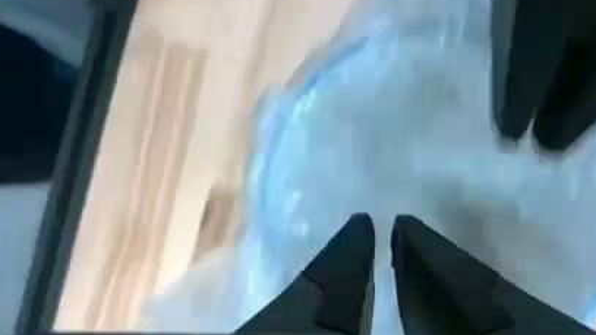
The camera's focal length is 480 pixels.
Query: camera to the point at column 182, row 95 distance pls
No need to be exact. Tell me briefly.
Result: The point at column 182, row 95 sits 219 mm from the camera.
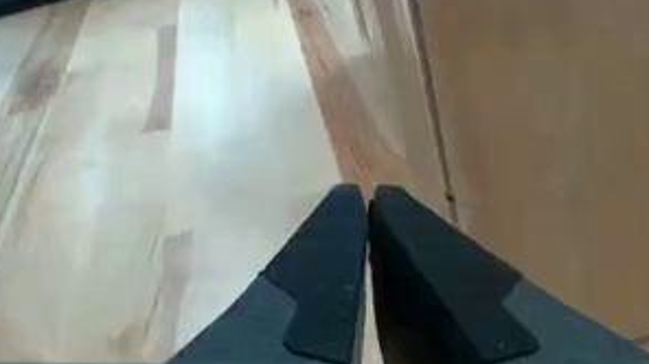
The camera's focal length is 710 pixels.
Query: camera to the point at column 93, row 163 distance pls
No need to be exact. Tell me briefly.
Result: The point at column 93, row 163 sits 396 mm from the camera.
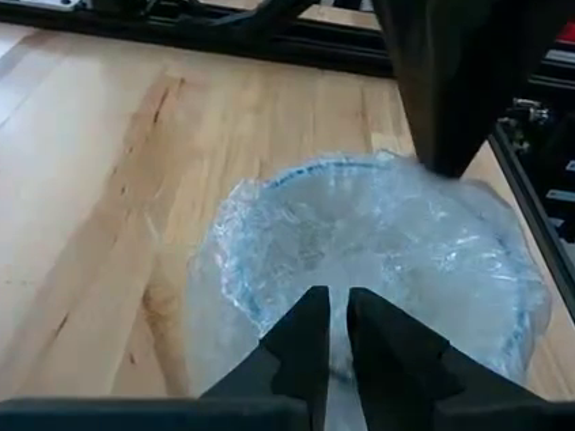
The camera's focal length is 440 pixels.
Query: camera to the point at column 171, row 78 distance pls
No need to be exact. Tell me briefly.
Result: The point at column 171, row 78 sits 410 mm from the camera.
